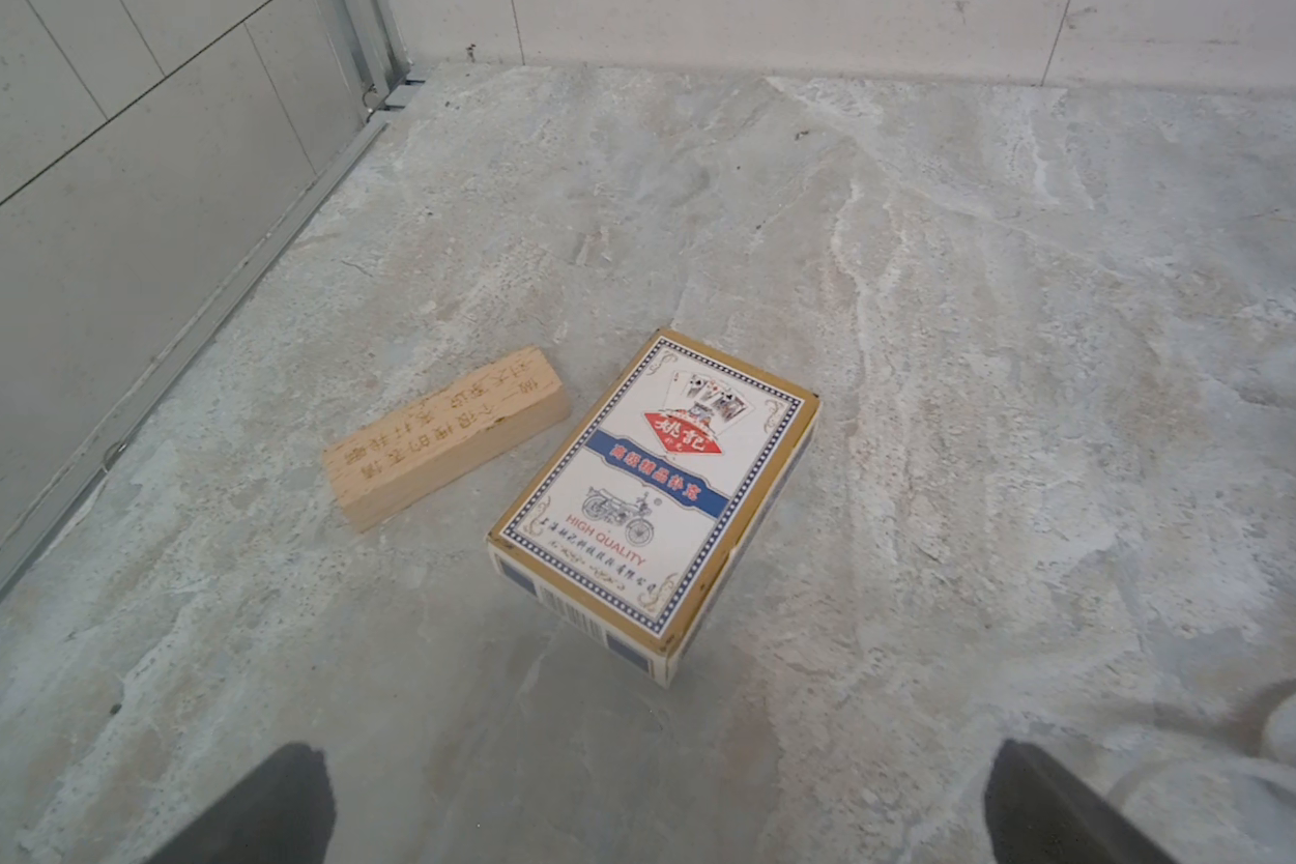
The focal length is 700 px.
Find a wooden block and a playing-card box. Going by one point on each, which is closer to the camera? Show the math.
Wooden block: pixel (444, 433), depth ≈ 21.9 cm
Playing-card box: pixel (655, 505), depth ≈ 19.0 cm
Depths: 19.0 < 21.9
Closer to the camera: playing-card box
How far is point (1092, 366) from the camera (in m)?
0.227
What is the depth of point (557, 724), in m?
0.170
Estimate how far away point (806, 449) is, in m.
0.215
